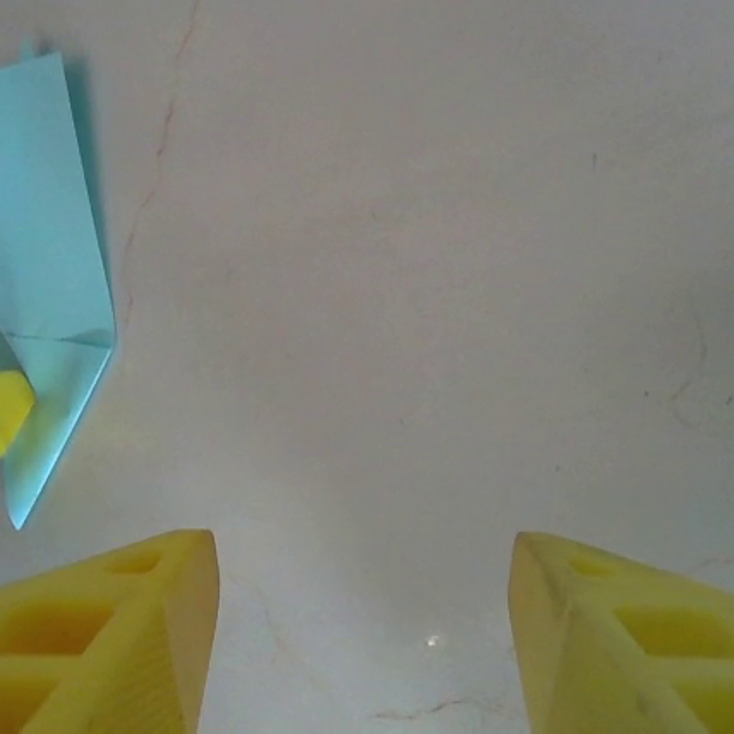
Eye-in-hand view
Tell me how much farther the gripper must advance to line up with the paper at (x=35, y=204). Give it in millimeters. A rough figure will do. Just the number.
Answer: 180
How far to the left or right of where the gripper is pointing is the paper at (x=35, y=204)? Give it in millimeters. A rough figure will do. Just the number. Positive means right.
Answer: -126
